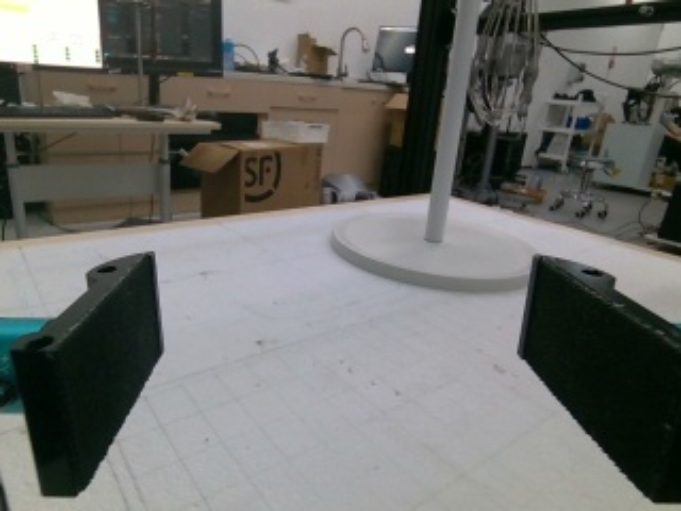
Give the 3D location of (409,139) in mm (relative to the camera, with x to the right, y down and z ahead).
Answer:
(270, -463, 1879)

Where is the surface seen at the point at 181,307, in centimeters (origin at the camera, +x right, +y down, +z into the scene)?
(-11.4, 3.8, 32.2)

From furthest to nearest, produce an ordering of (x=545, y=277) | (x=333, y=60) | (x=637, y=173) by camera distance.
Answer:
1. (x=637, y=173)
2. (x=333, y=60)
3. (x=545, y=277)

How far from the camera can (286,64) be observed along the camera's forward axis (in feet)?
10.55

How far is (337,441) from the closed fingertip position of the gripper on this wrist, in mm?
130

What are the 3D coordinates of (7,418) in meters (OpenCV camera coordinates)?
(-0.158, 0.077, 0.203)

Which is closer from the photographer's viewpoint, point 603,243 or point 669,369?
point 669,369

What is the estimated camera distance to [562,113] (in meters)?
4.91

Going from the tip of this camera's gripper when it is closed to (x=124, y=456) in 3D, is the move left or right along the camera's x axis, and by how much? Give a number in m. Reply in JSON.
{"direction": "left", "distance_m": 0.093}

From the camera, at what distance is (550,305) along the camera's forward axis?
95 millimetres

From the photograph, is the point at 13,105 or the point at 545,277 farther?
the point at 13,105

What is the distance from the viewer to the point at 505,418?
9.80 inches

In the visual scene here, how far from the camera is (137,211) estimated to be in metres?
2.49

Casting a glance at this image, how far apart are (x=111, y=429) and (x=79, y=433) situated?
0.01 metres

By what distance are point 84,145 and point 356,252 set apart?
2367 millimetres

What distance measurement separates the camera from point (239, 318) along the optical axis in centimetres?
31.8

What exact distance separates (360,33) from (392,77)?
41.0cm

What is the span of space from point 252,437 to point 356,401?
0.06 metres

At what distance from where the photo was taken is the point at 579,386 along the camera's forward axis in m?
0.09

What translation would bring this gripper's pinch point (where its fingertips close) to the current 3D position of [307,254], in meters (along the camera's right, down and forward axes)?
(-0.032, -0.008, 0.336)

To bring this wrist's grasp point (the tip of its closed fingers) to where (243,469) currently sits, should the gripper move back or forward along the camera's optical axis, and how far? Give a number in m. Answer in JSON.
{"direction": "forward", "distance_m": 0.081}

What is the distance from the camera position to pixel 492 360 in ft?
0.99

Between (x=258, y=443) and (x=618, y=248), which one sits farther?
(x=618, y=248)

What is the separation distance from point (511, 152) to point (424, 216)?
379.4 centimetres

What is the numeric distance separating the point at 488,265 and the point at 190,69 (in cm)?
181.1

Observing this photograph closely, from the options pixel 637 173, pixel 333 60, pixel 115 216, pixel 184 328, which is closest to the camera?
pixel 184 328

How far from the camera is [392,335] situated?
318 millimetres
